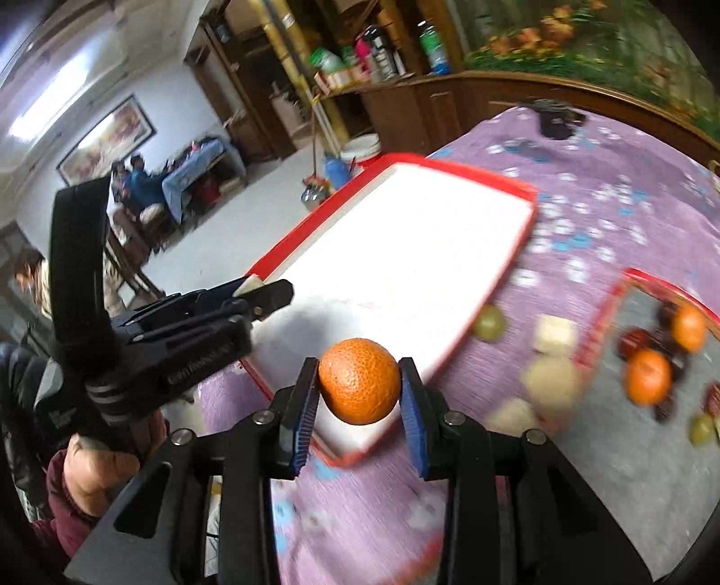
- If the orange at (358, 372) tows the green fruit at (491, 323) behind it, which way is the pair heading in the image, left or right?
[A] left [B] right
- [A] left
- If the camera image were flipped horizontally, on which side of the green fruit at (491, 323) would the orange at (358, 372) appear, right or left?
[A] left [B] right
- [B] right
